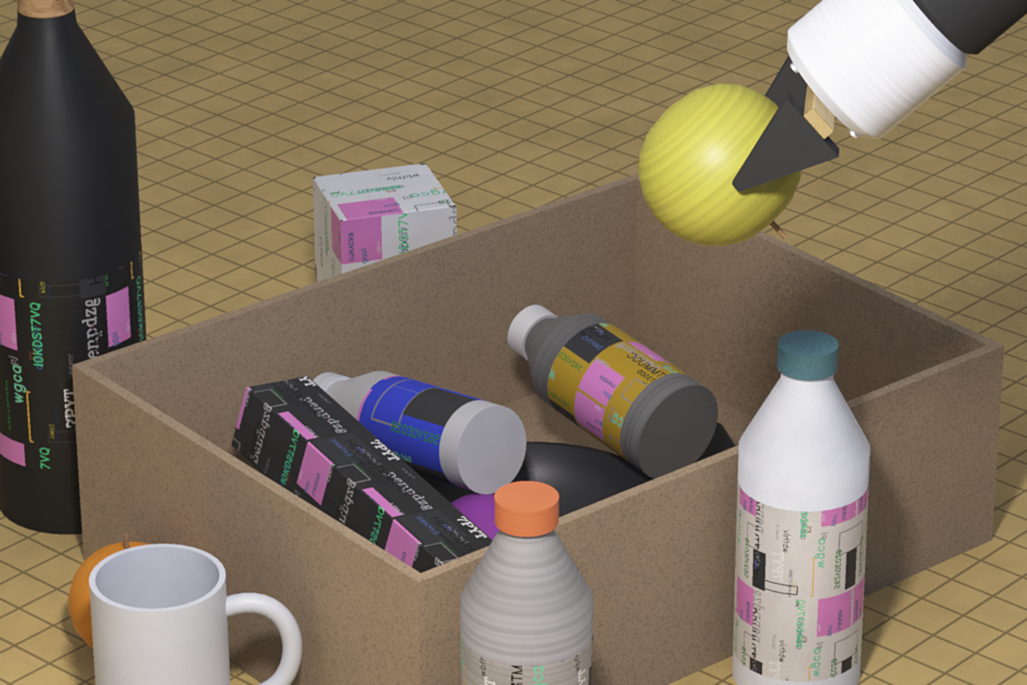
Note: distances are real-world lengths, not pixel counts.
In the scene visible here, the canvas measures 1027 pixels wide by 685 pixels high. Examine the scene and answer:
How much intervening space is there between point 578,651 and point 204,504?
264 millimetres

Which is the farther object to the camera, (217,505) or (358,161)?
(358,161)

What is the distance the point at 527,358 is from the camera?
2082mm

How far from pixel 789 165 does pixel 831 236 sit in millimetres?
818

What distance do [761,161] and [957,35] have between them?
0.100 meters

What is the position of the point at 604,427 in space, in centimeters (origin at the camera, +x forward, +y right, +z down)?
(201.0, 5.0, 4.6)

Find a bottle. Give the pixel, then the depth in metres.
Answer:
(615, 389), 2.004 metres

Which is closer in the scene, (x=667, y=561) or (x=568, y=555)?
(x=568, y=555)

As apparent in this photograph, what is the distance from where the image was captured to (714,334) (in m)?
2.173

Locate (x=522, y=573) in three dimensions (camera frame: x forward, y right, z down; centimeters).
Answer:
(170.9, 0.4, 10.7)

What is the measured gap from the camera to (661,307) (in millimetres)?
2205

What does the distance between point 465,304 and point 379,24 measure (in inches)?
25.61

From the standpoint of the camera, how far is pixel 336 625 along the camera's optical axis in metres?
1.832

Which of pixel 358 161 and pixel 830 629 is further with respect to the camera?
pixel 358 161

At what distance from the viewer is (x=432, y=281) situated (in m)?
2.110

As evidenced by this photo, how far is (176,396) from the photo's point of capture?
201.6 centimetres

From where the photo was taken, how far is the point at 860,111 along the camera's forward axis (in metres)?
1.597

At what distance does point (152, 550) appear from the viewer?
1850mm
